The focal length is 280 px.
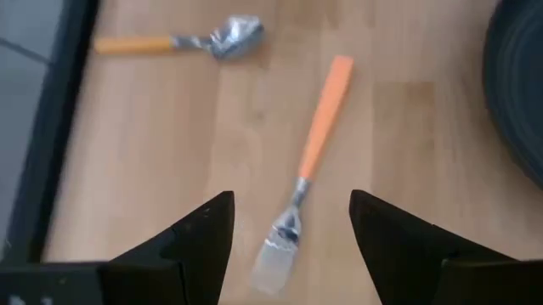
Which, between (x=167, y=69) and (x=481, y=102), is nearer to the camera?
(x=481, y=102)

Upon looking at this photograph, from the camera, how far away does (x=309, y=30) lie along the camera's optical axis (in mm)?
264

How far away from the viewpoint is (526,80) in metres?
0.208

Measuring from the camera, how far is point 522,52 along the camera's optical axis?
215 millimetres

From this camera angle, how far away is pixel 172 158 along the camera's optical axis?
10.58 inches

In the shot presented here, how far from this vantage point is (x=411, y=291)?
72mm

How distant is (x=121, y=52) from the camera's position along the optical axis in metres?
0.306

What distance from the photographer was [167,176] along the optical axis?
26.6cm

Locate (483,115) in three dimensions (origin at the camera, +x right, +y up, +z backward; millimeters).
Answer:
(168, 29, -215)

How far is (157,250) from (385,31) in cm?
26.1

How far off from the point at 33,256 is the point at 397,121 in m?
0.367

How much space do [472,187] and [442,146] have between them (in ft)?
0.122

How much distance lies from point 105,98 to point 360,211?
303 millimetres

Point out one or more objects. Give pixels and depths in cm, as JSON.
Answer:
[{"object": "fork", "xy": [307, 166], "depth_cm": 23.8}]

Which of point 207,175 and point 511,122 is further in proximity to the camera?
point 207,175

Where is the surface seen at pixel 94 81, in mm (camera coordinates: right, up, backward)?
(-199, 80, -308)

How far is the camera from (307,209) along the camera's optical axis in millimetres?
232

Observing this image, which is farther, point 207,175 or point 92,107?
point 92,107
